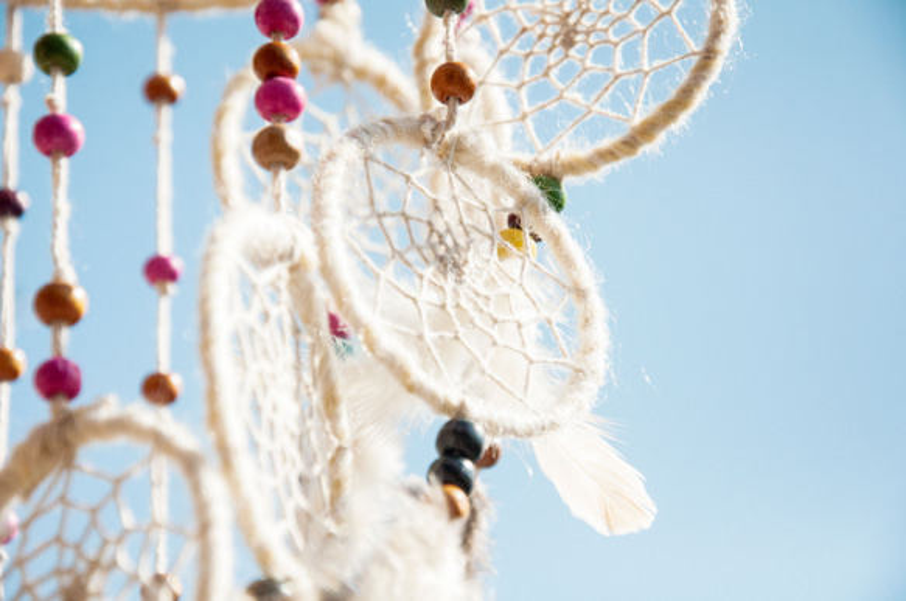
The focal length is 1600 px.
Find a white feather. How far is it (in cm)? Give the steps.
Location: (594, 479)
Endpoints: (554, 434), (642, 528)
Size in the image = √((642 - 554)² + (528 - 434)²) = 129 px
Actual size ≈ 3.8 cm
Distance = focal length × actual size / size in the image = 1600 × 3.8 / 129 = 47.1 cm
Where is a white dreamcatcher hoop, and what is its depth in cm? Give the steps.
Location: (272, 390)
Endpoints: (250, 207), (303, 595)
Size in the image = √((303 - 250)² + (595 - 207)²) = 392 px
Actual size ≈ 9.5 cm
Distance = focal length × actual size / size in the image = 1600 × 9.5 / 392 = 38.8 cm
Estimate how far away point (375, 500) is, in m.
0.386
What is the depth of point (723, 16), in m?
0.489
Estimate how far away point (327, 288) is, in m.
0.414
